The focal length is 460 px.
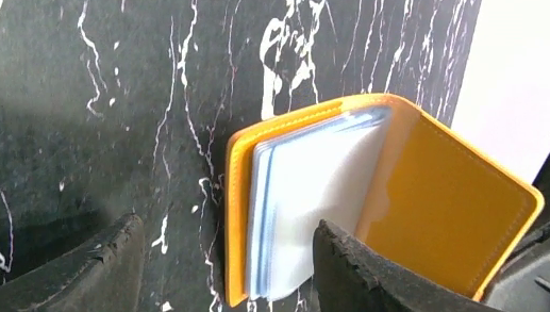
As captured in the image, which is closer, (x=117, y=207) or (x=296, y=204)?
(x=117, y=207)

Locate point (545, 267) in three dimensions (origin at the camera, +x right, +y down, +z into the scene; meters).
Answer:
(0.122, 0.051, 0.217)

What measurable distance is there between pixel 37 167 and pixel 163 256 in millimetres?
71

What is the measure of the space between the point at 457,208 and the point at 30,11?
16.4 cm

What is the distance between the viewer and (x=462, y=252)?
0.626 ft

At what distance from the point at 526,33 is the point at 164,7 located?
0.635 metres

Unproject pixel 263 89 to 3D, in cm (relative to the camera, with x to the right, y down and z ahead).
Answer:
(-0.6, -3.0, 21.3)

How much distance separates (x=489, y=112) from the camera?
68.7 cm

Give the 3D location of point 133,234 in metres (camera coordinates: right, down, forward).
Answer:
(-0.042, 0.023, 0.131)

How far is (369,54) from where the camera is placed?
322mm

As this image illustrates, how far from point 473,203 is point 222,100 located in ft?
0.347

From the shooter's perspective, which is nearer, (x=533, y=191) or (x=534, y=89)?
(x=533, y=191)

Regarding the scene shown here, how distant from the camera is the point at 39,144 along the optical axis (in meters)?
0.118

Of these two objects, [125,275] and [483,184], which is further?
[483,184]

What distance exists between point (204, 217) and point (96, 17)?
0.098 meters

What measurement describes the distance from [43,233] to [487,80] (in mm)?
677

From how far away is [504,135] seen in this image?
68.2cm

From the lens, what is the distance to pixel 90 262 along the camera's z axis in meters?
0.097

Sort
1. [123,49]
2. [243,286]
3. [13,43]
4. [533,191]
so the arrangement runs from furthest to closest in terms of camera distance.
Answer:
[243,286]
[533,191]
[123,49]
[13,43]

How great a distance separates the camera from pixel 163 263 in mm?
178

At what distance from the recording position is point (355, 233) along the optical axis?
0.229 meters

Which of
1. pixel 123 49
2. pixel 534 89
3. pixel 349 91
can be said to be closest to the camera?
pixel 123 49

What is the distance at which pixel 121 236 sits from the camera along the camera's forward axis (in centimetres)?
11.8
